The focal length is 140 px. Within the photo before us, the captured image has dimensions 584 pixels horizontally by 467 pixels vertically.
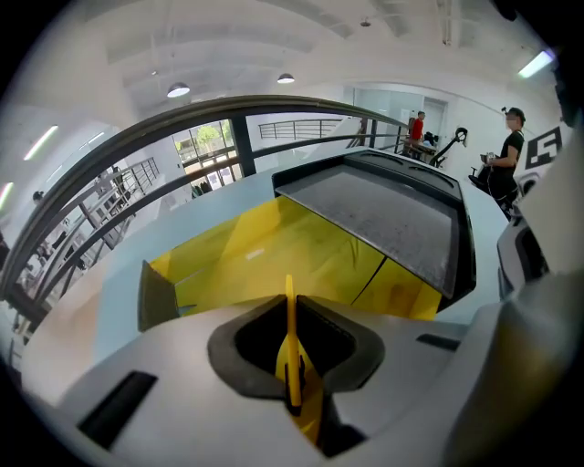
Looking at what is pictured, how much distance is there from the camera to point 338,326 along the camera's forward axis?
6.0cm

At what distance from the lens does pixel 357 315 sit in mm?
66

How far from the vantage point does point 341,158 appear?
0.702ft

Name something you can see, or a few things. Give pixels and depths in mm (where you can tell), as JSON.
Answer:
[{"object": "thin yellow sheet", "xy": [289, 316], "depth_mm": 96}, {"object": "short dark grey wall", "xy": [154, 297]}]

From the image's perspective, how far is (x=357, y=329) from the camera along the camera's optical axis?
54 millimetres

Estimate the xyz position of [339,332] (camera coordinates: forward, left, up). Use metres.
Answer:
(0.058, -0.024, -0.051)

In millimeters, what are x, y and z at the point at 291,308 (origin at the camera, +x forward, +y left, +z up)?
(98, 0, -60)

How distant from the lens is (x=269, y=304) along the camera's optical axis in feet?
0.28

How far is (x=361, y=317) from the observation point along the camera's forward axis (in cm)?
6.2

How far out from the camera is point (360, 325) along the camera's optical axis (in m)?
0.06

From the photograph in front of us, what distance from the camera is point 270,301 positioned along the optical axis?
90 mm
